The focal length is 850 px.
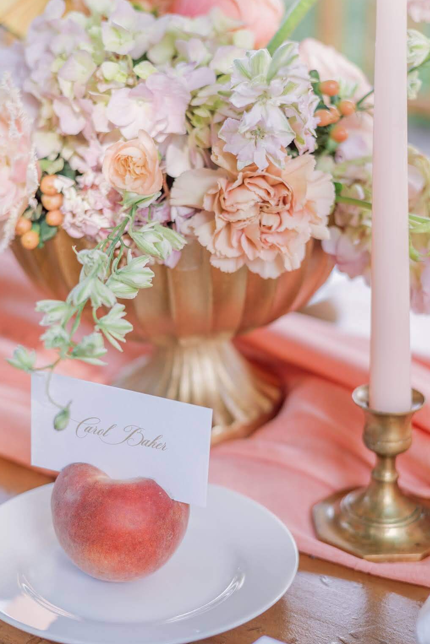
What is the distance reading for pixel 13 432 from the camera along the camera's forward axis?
0.73m

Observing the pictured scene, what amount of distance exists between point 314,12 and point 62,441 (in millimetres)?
2231

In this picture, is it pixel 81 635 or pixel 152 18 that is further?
pixel 152 18

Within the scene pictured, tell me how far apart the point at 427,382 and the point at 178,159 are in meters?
0.29

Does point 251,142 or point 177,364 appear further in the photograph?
point 177,364

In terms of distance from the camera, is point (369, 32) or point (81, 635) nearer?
point (81, 635)

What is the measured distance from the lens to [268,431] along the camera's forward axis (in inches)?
29.2

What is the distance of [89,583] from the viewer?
0.51m

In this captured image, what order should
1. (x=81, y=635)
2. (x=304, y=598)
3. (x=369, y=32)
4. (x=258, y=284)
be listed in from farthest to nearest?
(x=369, y=32), (x=258, y=284), (x=304, y=598), (x=81, y=635)

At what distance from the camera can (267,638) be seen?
406 millimetres

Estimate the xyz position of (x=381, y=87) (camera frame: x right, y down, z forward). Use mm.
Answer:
(102, -145, 535)

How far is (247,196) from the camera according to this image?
55cm

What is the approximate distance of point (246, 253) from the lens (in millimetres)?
566

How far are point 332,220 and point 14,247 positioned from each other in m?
0.25

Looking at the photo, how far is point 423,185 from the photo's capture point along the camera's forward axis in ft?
2.04

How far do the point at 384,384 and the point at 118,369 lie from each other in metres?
0.37

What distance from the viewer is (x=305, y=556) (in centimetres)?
58

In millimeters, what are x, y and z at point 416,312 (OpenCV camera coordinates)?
(153, -7, 653)

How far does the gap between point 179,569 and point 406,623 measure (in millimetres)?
141

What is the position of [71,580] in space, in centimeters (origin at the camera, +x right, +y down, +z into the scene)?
(-9, 16, 51)

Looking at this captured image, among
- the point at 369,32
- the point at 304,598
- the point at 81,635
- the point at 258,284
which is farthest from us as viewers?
the point at 369,32

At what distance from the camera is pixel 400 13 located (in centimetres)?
52

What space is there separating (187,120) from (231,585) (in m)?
0.31
